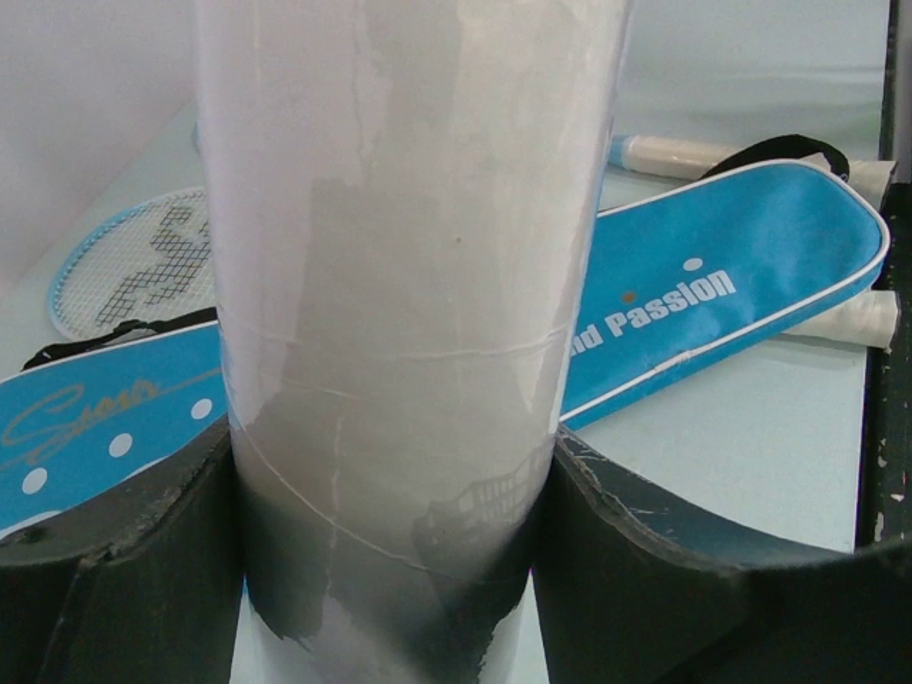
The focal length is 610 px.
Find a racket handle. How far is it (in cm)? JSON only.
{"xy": [859, 321], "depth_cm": 31.3}
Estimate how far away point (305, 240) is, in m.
0.075
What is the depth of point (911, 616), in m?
0.040
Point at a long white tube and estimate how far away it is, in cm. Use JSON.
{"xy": [406, 117], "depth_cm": 6.7}
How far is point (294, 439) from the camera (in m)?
0.090
